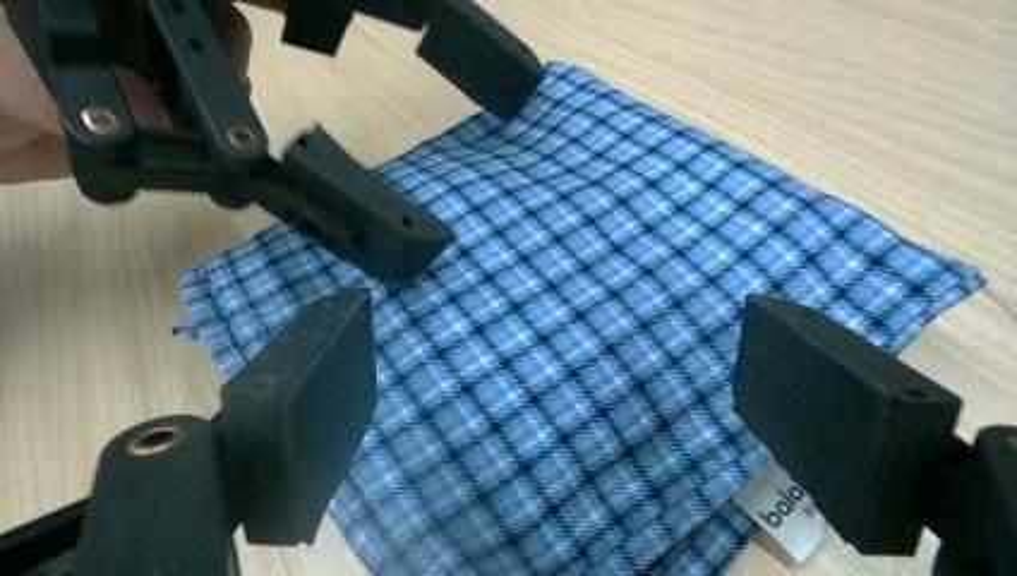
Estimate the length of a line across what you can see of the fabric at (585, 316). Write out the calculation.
Physical size: about 14.2 cm
Edges: (335, 517), (771, 168)
Apparent size = sqrt((771 - 335)^2 + (517 - 168)^2) = 558 px
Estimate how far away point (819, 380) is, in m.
0.071
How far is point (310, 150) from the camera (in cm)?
10.8
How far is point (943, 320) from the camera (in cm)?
15.6
